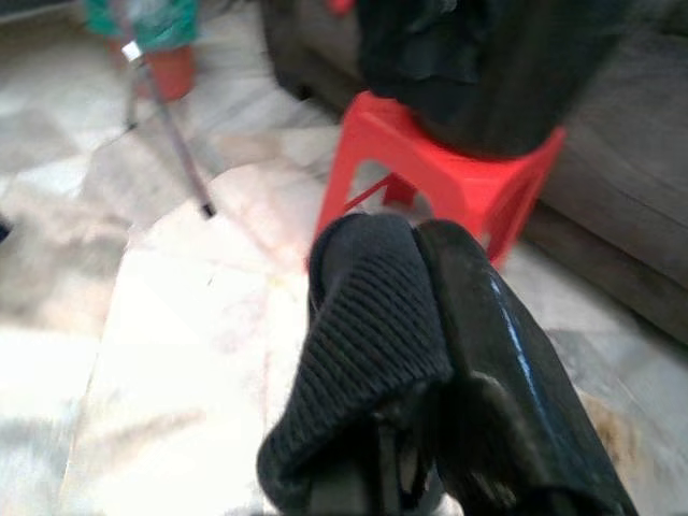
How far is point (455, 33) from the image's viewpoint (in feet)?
1.336

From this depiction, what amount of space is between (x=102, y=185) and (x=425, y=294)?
1.138 metres

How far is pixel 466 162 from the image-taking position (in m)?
0.571

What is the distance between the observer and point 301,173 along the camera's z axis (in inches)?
43.46

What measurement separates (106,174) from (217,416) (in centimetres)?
65.7

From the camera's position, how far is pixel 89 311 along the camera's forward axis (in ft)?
2.771

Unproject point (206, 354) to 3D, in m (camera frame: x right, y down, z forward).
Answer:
(-0.265, 0.193, 0.821)

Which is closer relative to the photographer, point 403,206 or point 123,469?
point 123,469

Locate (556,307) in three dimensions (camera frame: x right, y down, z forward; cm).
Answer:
(44.3, 11.8, 92.1)

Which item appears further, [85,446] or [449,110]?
[85,446]

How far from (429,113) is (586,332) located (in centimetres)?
64.9

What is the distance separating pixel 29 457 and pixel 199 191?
57.0cm

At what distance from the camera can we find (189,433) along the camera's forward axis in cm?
73.9

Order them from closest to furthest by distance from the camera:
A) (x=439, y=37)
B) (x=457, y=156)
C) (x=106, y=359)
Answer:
(x=439, y=37), (x=457, y=156), (x=106, y=359)

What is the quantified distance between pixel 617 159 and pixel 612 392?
445 millimetres

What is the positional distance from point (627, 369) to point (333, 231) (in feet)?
3.237

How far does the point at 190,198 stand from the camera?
102.6cm

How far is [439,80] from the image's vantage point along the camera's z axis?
0.448m

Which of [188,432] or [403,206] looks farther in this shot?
[403,206]

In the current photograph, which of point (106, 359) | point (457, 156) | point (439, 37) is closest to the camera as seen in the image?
point (439, 37)

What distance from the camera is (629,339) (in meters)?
0.899

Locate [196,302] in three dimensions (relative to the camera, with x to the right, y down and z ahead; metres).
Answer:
(-0.305, 0.101, 0.878)

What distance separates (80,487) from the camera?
678mm
